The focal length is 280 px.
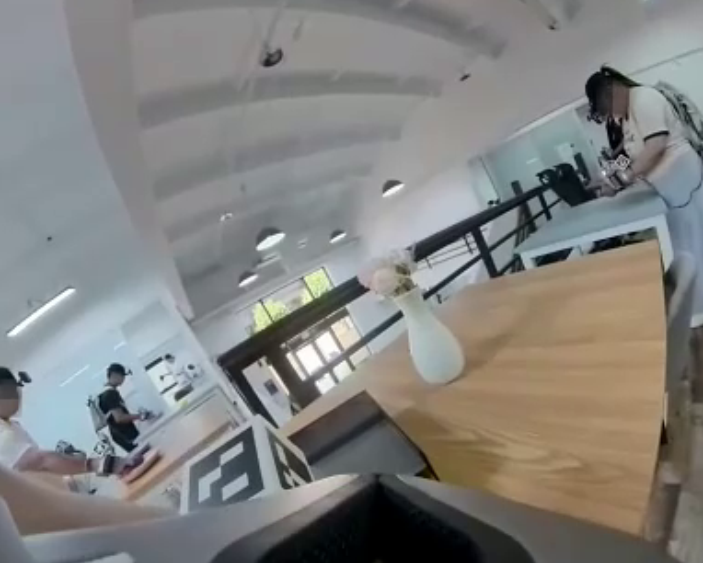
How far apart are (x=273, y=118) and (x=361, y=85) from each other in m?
1.483

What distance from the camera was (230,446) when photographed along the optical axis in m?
0.157

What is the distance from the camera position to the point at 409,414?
1.598 ft

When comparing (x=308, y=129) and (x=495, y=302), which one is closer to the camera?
(x=495, y=302)

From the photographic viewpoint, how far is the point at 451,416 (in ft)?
1.340

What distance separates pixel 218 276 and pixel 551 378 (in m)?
7.106

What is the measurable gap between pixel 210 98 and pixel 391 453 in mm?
3867

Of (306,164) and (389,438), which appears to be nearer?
(389,438)

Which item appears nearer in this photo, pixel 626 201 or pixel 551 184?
pixel 626 201

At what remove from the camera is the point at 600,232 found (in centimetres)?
102.0

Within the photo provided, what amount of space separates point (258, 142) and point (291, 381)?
4328 mm

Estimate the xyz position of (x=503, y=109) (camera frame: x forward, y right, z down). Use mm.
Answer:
(4715, 2836, -3482)

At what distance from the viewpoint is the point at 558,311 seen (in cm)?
53.2

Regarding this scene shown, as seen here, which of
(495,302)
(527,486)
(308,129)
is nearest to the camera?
(527,486)

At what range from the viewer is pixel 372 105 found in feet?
15.622

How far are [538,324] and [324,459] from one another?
20.36 inches

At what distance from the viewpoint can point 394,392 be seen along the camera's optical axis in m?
0.610

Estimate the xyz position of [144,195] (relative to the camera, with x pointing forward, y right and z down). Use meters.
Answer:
(1.624, -1.337, -0.592)

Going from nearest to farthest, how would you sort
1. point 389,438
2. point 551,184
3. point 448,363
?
1. point 389,438
2. point 448,363
3. point 551,184

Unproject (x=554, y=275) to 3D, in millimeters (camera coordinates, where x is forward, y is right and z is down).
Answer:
(748, 630, -41)

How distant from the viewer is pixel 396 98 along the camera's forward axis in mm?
4816

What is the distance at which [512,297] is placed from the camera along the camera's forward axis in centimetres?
77.6

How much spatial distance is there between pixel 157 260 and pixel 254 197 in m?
3.465
